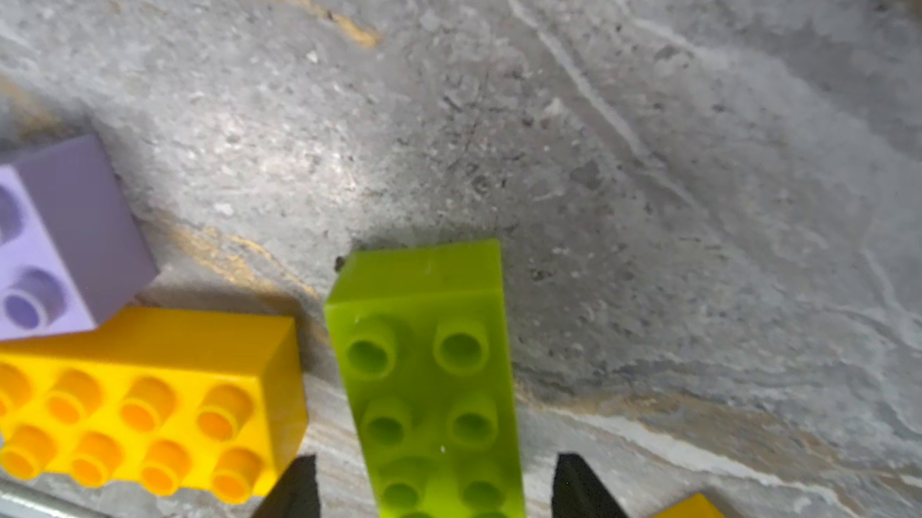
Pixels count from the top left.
> If the camera pans right, will the yellow square brick at (163, 401) drift toward the middle of the frame?
no
> To slide the yellow square brick at (163, 401) away from the centre of the photo, which side of it should I push, right or left?
right
